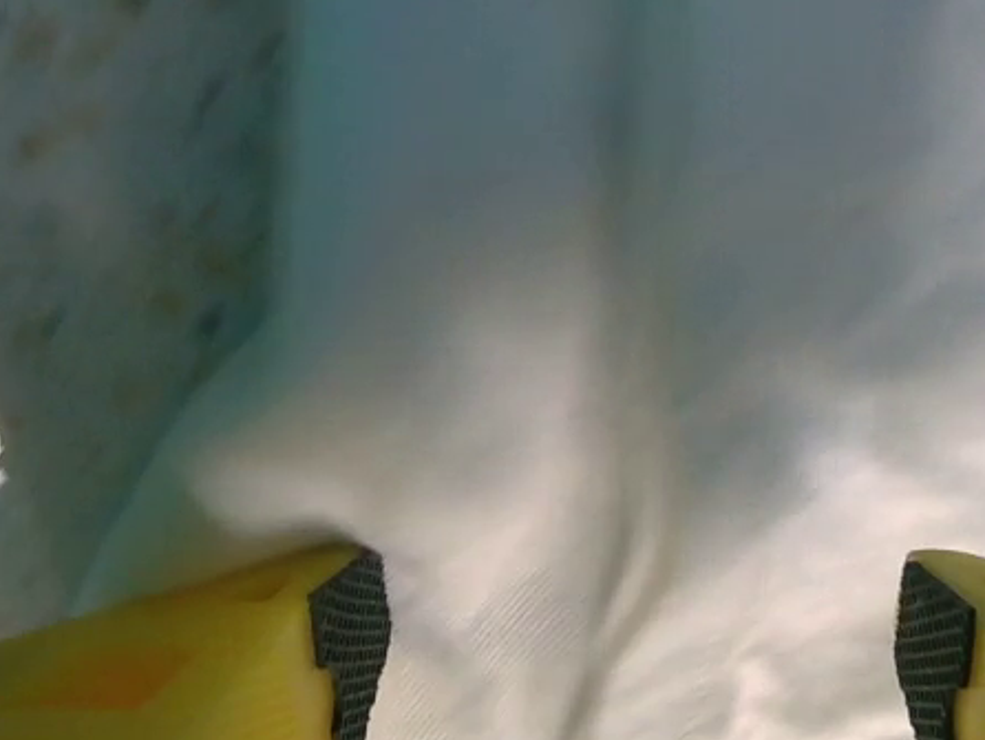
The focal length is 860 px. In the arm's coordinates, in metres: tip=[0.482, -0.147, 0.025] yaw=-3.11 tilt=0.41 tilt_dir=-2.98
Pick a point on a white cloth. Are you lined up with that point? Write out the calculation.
White cloth: at (807, 177)
Spot straight below the gripper: (595, 524)
Gap right in the picture ≈ 0.024 m
Gap up in the picture ≈ 0.040 m
Picture right, in the arm's axes = (cos(yaw), sin(yaw)) = (cos(-3.11), sin(-3.11)) = (-1.000, -0.032)
Picture up, in the arm's axes = (-sin(yaw), cos(yaw)) = (0.032, -1.000)
Move = gap right × picture right + gap up × picture up = 0.024 × (-1.000, -0.032) + 0.040 × (0.032, -1.000) = (-0.023, -0.041) m
Target = tip + move = (0.482, -0.147) + (-0.023, -0.041) = (0.459, -0.188) m
Distance to move = √((-0.023)² + (-0.041)²) = 0.047 m
Lined up (within 0.02 m)? 0.047 ≥ 0.02, so no
